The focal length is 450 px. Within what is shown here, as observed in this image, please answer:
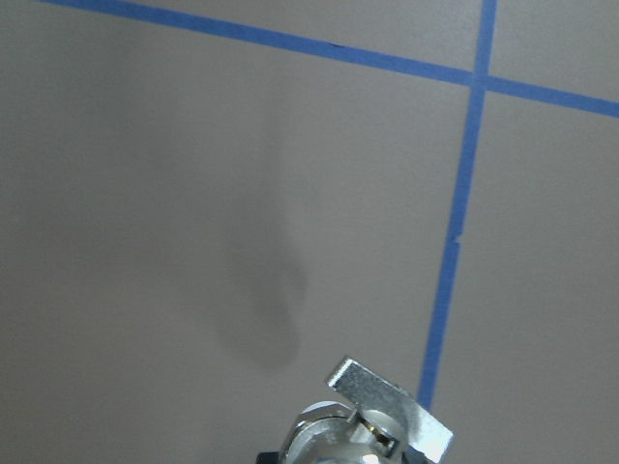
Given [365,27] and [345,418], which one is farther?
[365,27]

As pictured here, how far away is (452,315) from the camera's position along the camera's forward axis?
27.9 centimetres

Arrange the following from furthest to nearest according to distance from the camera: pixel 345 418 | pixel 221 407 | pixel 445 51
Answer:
pixel 445 51 → pixel 221 407 → pixel 345 418

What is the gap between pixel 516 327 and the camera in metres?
0.282

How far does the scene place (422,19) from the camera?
28.6 cm

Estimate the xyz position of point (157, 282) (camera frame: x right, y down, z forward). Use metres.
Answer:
(-0.090, 0.029, 0.267)

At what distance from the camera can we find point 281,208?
274 millimetres

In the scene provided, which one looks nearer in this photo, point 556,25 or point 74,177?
point 74,177

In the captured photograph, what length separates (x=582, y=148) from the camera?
0.953 feet

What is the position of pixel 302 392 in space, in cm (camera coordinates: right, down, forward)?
(-0.4, 9.6, 26.9)

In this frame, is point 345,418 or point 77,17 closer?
point 345,418

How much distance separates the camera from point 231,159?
0.273 metres

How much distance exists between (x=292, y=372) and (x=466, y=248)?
132 millimetres

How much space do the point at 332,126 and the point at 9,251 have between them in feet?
0.674

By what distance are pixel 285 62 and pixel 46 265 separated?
188 millimetres

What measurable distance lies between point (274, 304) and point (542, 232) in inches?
6.91

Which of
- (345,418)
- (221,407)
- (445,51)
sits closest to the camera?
(345,418)

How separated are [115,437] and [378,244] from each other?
0.632ft

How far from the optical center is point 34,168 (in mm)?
264

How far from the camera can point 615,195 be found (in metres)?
0.291

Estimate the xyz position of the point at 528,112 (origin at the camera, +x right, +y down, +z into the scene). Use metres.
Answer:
(0.141, -0.078, 0.289)

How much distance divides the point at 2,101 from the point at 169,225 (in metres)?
0.123

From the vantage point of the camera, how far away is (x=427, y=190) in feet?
0.924
